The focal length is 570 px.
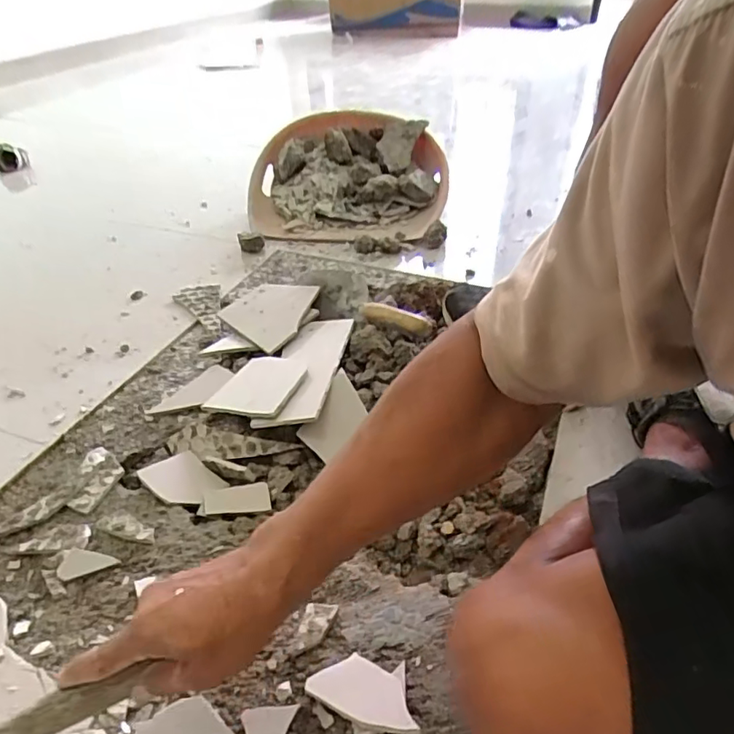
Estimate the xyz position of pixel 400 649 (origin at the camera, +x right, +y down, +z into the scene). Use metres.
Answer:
(0.031, 0.261, 0.529)

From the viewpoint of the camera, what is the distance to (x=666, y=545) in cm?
42.6

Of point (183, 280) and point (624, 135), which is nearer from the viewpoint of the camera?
point (624, 135)

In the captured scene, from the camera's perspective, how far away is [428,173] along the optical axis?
1257 mm

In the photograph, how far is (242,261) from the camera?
1.127 metres

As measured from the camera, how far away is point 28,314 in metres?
1.038

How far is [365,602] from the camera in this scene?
1.869 ft

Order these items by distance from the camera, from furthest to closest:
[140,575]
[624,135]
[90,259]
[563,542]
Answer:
[90,259] → [140,575] → [563,542] → [624,135]

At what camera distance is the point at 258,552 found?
40.3 centimetres

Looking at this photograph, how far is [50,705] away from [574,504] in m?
0.441

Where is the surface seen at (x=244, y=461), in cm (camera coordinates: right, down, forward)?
(-15.5, 11.9, 72.2)

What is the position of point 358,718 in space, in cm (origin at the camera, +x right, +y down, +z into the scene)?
(-0.7, 28.4, 46.2)

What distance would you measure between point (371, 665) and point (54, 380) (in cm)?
60.5

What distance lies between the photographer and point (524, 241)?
1.217 metres

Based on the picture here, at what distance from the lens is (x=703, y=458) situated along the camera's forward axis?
630 mm

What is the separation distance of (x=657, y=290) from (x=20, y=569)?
0.649 m

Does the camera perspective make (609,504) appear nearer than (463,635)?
No

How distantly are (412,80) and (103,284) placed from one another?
6.854ft

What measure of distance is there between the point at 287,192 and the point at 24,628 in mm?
992

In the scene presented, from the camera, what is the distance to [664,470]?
0.541 meters

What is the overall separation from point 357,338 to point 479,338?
0.429m

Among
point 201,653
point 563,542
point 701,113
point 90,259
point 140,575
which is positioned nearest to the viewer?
point 701,113

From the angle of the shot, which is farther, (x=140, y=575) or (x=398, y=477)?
(x=140, y=575)
